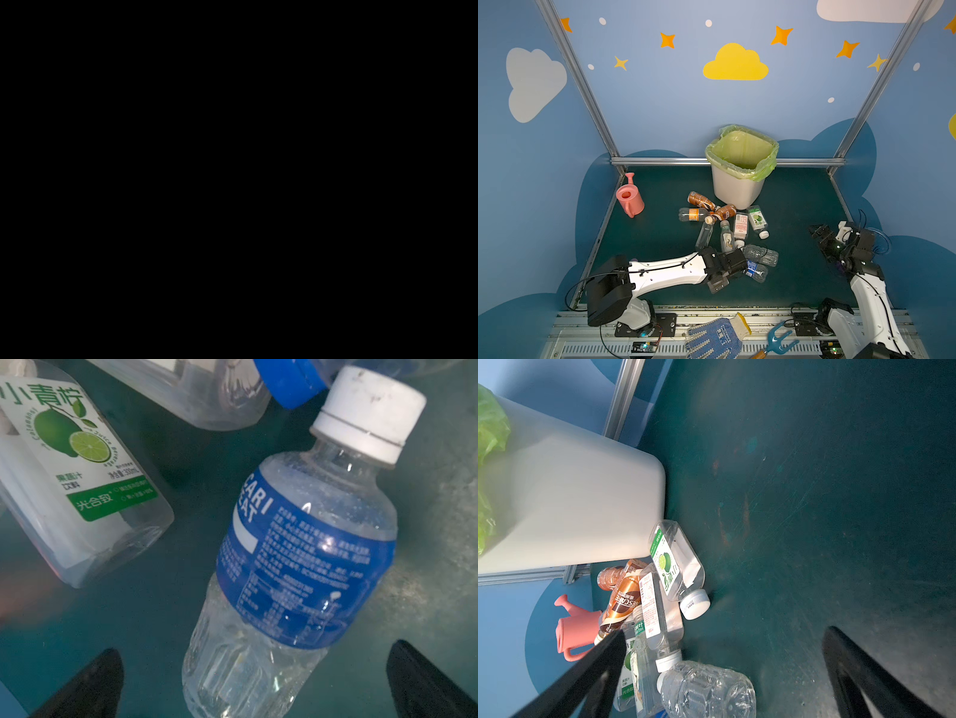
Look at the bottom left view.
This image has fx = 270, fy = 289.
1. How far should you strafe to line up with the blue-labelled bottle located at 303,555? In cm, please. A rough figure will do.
Seen from the wrist camera, the blue-labelled bottle located at 303,555 is offset from the fingertips by 2 cm to the right.
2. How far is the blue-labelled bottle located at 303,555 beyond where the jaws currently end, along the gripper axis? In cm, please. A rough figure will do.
In the pointing direction, the distance still to close between the jaws and the blue-labelled bottle located at 303,555 is 1 cm.
